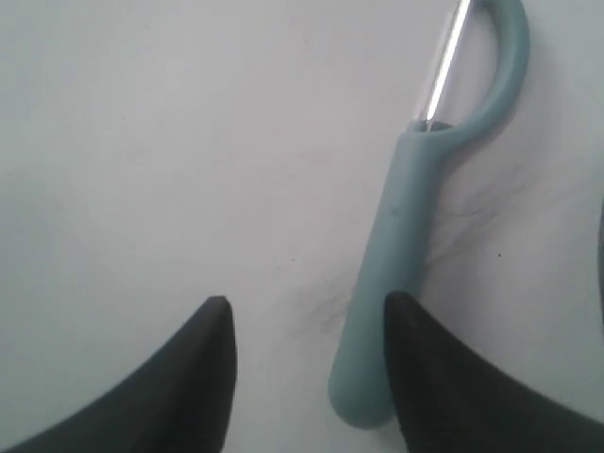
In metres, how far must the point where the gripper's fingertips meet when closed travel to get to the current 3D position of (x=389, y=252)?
0.043

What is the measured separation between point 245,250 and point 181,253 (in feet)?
0.076

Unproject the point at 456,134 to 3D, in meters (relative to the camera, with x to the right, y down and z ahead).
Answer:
(0.051, -0.024, 0.155)

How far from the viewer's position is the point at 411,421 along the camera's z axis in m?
0.094

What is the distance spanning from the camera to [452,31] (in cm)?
16.7

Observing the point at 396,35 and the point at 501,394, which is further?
the point at 396,35

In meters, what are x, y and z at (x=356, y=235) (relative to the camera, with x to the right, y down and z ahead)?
(0.020, 0.011, 0.168)

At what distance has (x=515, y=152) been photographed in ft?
0.548

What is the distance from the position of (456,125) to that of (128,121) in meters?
0.115

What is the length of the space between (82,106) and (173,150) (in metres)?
0.036

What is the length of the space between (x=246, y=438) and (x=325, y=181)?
0.316 ft

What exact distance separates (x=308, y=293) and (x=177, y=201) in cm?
5.8

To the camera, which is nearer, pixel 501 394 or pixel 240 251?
pixel 501 394

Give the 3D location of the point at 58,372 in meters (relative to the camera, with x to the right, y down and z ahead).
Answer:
(-0.087, 0.060, 0.169)

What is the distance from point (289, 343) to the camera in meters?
0.168

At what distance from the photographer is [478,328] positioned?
167 mm

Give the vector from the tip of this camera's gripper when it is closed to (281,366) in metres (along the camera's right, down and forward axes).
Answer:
(-0.009, 0.024, 0.048)

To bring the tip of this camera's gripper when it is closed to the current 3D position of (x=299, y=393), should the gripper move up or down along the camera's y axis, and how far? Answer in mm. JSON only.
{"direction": "down", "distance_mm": 33}

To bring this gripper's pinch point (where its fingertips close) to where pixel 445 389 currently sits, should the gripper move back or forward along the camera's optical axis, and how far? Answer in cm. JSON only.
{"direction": "back", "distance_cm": 4.6}

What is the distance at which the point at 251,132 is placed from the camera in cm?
16.9

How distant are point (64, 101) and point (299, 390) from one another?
0.441 feet

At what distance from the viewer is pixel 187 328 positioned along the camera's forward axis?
99 mm

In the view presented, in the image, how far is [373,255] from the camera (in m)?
0.151

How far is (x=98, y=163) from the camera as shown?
17.0 centimetres
